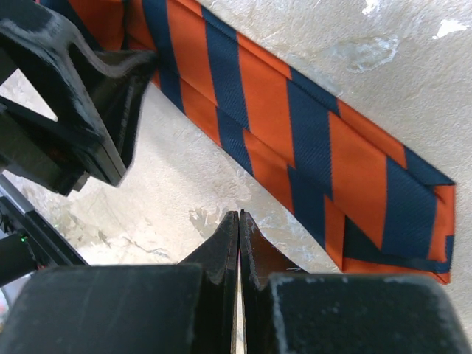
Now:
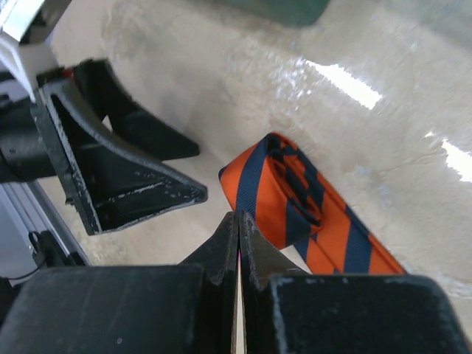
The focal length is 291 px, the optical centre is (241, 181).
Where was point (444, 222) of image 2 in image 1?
out of view
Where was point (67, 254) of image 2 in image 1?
[23, 213]
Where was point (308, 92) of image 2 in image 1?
out of view
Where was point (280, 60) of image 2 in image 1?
out of view
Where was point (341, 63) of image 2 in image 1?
out of view
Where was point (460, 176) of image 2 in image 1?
out of view
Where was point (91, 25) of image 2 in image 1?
out of view
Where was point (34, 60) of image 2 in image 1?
out of view
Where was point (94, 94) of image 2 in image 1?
out of view
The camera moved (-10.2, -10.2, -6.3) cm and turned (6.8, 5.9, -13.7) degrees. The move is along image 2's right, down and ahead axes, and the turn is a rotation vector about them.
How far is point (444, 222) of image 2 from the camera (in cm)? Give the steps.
Same point in image 1: out of view, so can't triangulate
Depth by eye ≈ 20.0 cm
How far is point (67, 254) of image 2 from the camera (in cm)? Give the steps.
Same point in image 1: (23, 213)
Lens distortion: small
With the camera's turn undone = (23, 213) rotated by (-6.8, -5.9, 13.7) degrees = (-36, 191)
Parallax in x = -36 - 67 = -103 px
Pixels from centre = -36 - 241 = -277 px
Depth = (focal length × move right - pixels from centre × move ahead) / parallax = (291 × (-10.2) - (-277) × (-6.3)) / (-103) = (-2968.2 - 1745.1) / (-103) = -4713.3 / (-103) = 45.8 cm
